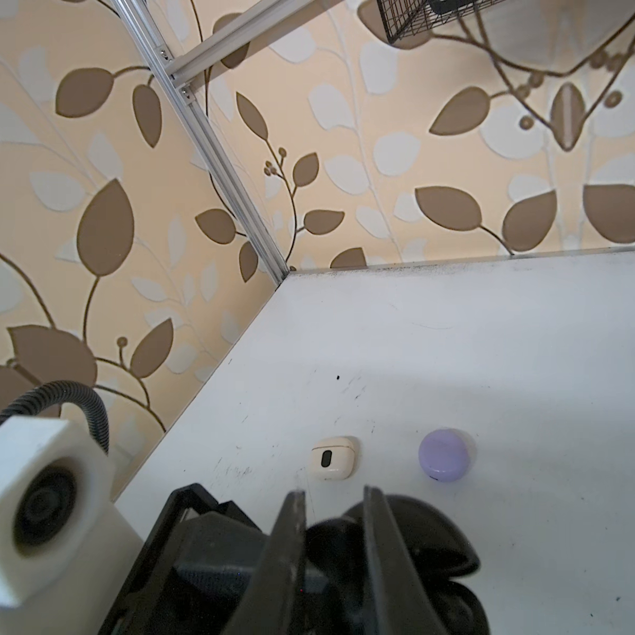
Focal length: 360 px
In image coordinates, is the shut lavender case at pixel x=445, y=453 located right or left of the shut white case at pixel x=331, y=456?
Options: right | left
right
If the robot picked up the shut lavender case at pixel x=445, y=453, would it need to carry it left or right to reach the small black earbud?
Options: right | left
left
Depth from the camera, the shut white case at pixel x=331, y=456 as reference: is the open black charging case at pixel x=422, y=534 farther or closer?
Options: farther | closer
closer
